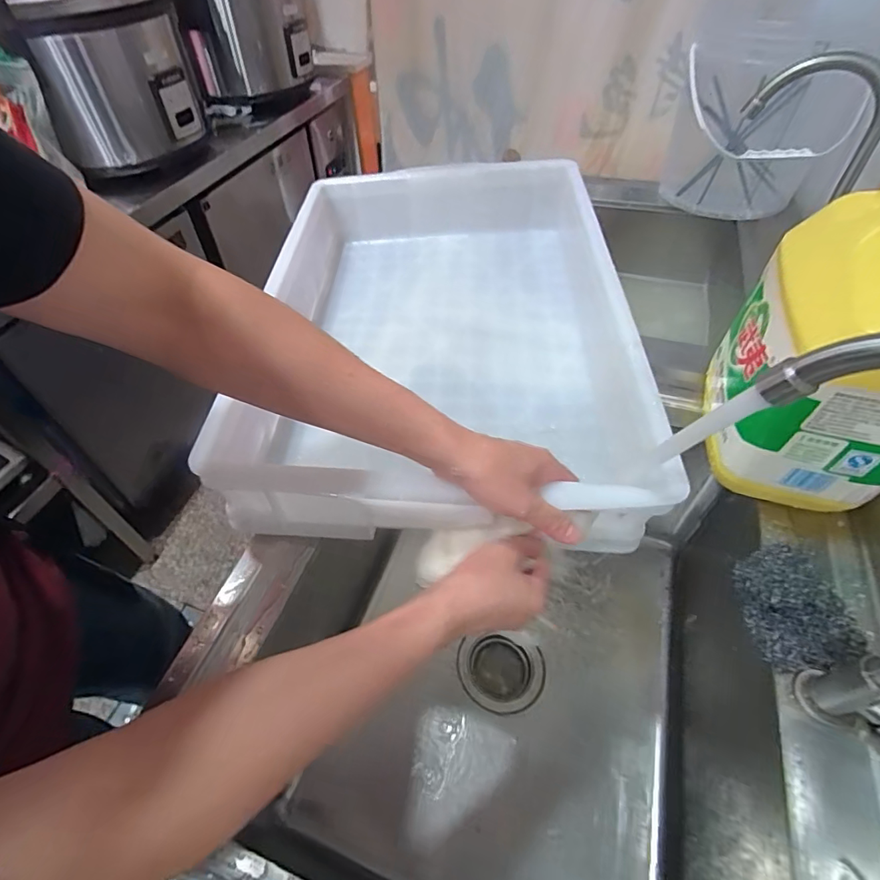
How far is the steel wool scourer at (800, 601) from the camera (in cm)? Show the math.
Endpoints: (753, 551), (828, 671)
Real size ~ 12.0 cm
Apparent size = sqrt((828 - 753)**2 + (671 - 551)**2) = 142 px
Focal length ~ 480 px
Depth = focal length * real size / apparent size = 480 * 12.0 / 142 = 40.6 cm
